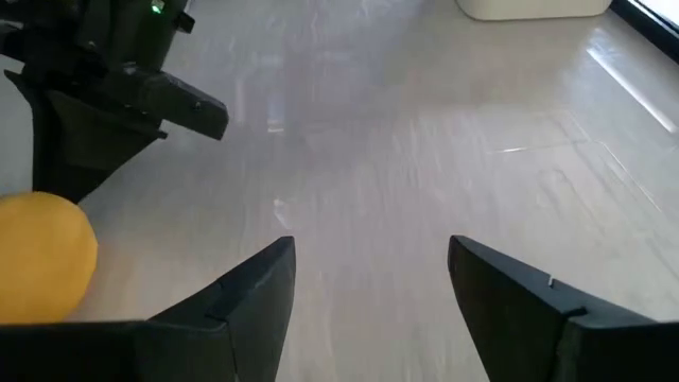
The yellow toy lemon closer than 9 cm to the fingertips? Yes or no?
no
